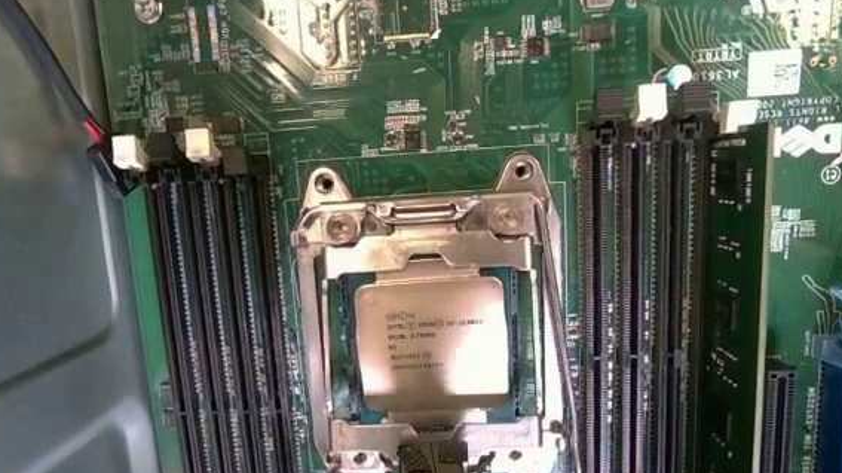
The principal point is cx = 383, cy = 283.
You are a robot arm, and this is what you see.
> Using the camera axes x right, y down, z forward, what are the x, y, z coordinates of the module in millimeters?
[88, 10, 145]
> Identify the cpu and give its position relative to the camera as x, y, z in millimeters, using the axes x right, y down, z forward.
[14, 17, 166]
